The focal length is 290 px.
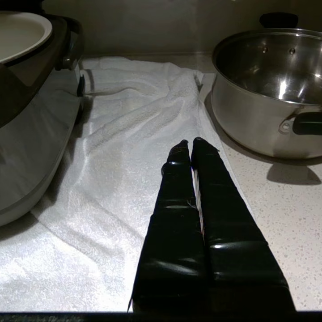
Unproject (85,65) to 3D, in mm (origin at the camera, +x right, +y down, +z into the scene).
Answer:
(-155, -197, 603)

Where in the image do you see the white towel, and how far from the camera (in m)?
(133, 130), 0.472 m

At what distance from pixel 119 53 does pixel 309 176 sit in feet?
1.52

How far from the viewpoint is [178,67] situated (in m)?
0.59

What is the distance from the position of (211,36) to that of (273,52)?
14.8 cm

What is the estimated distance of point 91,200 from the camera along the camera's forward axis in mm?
376

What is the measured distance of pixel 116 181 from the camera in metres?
0.40

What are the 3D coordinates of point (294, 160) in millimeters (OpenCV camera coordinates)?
(197, -1, 416)

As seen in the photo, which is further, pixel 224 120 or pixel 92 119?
pixel 92 119

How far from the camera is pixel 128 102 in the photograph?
521 millimetres

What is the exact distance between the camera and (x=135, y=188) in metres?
0.39

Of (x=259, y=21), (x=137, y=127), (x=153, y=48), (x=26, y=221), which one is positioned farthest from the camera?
(x=153, y=48)

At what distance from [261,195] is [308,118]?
0.393 feet

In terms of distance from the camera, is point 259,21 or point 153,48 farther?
point 153,48

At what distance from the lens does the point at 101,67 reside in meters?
0.59

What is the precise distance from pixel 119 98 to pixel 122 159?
153mm

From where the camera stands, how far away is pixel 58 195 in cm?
38.3

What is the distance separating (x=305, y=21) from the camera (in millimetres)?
560
